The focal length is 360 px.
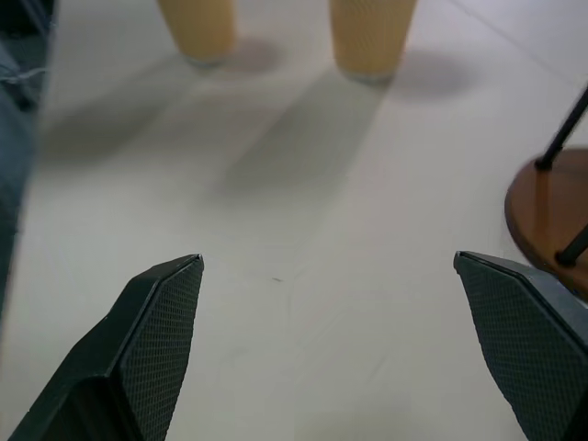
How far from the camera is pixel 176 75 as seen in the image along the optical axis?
31.6cm

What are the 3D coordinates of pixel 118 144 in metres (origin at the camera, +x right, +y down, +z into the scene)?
(-0.126, -0.056, 0.266)

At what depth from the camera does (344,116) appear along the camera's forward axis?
26.7 centimetres

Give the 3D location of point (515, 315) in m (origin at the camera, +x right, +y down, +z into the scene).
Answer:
(0.047, 0.020, 0.075)

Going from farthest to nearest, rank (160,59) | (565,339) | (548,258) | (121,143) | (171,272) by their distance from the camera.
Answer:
(160,59)
(121,143)
(548,258)
(171,272)
(565,339)

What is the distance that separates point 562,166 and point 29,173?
1.154ft

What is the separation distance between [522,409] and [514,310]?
0.019 m

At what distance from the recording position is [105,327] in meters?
0.064

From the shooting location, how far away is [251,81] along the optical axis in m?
0.303

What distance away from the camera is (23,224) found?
0.742 feet

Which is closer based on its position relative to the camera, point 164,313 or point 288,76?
point 164,313

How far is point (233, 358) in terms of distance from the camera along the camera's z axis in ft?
0.527

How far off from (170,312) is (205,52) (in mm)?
294

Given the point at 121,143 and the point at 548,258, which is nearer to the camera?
the point at 548,258

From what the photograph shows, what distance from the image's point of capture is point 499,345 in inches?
3.19

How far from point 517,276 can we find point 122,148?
0.261 m

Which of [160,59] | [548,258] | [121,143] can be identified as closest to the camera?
[548,258]

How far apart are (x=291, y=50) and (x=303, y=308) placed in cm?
24.6

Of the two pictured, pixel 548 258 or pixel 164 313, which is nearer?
pixel 164 313

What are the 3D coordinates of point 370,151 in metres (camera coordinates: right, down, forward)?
(0.055, -0.047, 0.244)

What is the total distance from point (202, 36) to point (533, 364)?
320mm

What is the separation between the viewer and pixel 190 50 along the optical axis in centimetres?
31.3

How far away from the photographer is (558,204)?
0.199 meters
